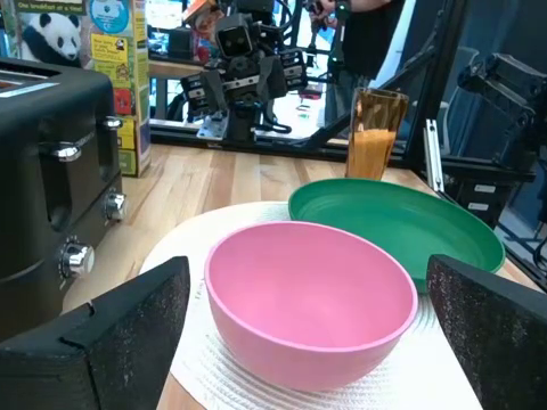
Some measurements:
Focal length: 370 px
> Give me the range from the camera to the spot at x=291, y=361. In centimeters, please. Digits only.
20.7
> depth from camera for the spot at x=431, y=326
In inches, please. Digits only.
13.3
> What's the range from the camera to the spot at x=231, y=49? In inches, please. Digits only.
20.9
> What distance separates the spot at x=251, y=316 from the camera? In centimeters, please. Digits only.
30.3
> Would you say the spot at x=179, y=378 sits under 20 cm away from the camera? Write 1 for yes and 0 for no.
0
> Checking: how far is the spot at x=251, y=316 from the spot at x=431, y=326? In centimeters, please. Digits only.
16.9
